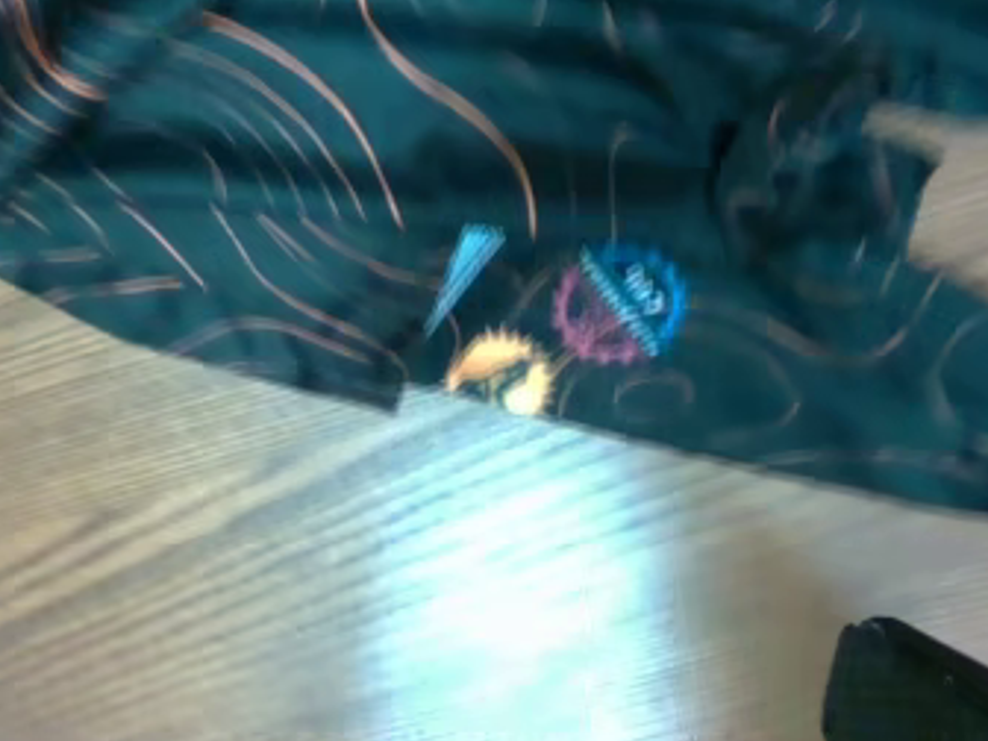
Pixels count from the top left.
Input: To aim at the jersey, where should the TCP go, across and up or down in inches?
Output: left 0.2 in and up 0.4 in
